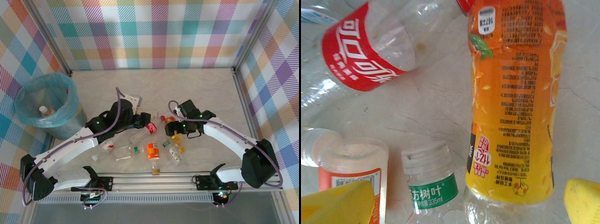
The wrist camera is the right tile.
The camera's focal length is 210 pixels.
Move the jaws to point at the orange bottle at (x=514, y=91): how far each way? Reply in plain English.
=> Pointing the fingers straight at the orange bottle at (x=514, y=91) calls for a shift of 26 mm to the right and 33 mm up.
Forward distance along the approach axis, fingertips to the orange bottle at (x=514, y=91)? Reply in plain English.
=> Along the gripper's pointing direction, the orange bottle at (x=514, y=91) lies ahead of the fingertips by 41 mm.
